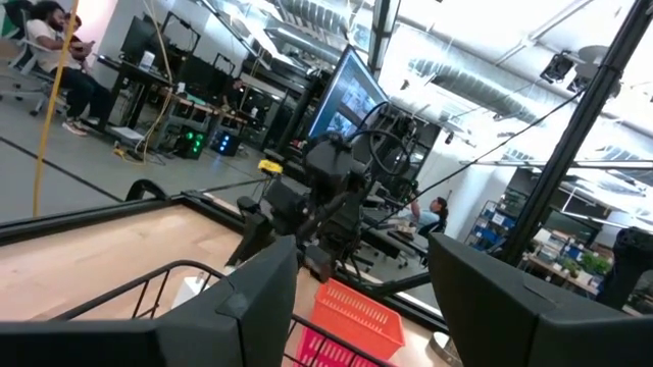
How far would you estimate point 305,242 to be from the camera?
45.9cm

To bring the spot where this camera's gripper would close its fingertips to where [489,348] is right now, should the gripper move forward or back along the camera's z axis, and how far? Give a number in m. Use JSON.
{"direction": "back", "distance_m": 0.037}

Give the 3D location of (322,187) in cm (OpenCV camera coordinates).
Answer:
(-0.9, 0.0, 46.6)

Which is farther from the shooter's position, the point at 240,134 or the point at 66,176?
the point at 240,134

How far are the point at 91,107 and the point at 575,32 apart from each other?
492.5 cm

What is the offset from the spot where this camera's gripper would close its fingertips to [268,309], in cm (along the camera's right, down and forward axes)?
(-2.4, 0.9, -3.5)

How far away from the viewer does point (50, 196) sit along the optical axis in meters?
2.06

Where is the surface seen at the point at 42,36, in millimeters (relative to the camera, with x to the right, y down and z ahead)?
(-2829, -1489, 3229)

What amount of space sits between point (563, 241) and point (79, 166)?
210.32 inches

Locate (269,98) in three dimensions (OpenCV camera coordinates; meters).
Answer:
(-0.874, -1.309, 4.873)

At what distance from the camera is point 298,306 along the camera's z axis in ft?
1.87

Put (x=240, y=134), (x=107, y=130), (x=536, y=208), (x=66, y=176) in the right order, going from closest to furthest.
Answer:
(x=536, y=208) → (x=66, y=176) → (x=107, y=130) → (x=240, y=134)

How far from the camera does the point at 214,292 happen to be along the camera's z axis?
6.8cm

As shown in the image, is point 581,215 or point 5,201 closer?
point 5,201

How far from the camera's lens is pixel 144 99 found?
3755 mm

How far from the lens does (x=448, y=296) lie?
0.295 feet

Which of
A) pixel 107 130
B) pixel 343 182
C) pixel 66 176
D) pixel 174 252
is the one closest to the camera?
pixel 343 182

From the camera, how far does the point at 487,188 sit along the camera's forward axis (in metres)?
4.58

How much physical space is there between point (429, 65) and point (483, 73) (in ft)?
2.17

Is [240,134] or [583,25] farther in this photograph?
[240,134]

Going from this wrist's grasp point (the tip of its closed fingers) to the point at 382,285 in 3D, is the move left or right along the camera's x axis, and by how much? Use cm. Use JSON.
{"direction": "right", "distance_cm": 11.4}

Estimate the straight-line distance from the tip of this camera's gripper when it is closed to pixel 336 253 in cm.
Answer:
67.2

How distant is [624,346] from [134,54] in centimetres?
440.3

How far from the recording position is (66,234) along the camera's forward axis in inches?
17.39

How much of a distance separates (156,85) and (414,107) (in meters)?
3.38

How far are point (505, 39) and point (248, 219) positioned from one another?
401.6 cm

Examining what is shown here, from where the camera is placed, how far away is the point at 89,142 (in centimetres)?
329.5
